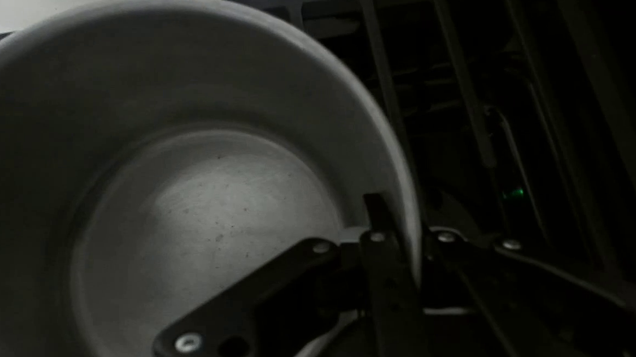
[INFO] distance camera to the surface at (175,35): 15.7 centimetres
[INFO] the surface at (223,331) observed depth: 8.7 centimetres
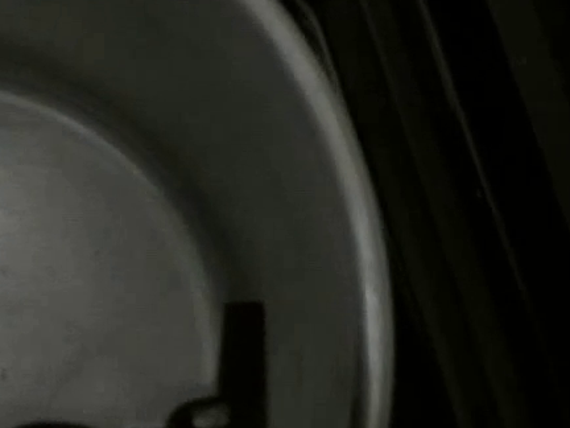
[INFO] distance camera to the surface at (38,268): 22.5 centimetres
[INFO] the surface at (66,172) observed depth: 22.8 centimetres
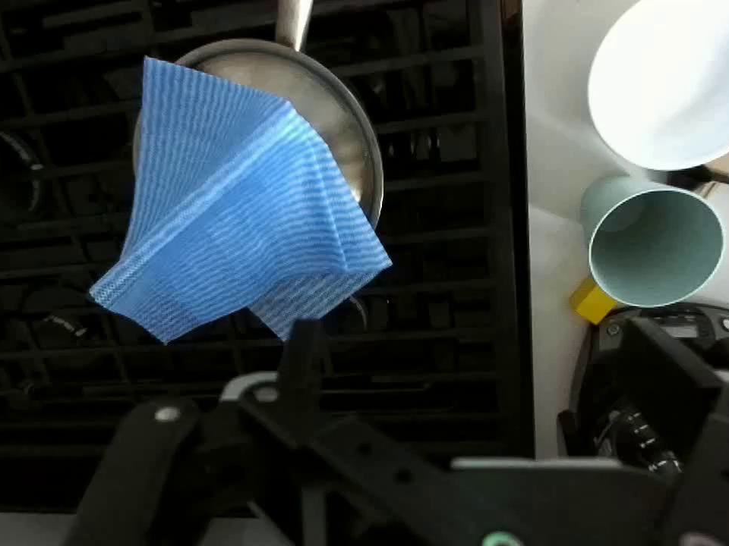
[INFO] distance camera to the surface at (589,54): 46.2 centimetres
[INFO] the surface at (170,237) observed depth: 32.3 centimetres
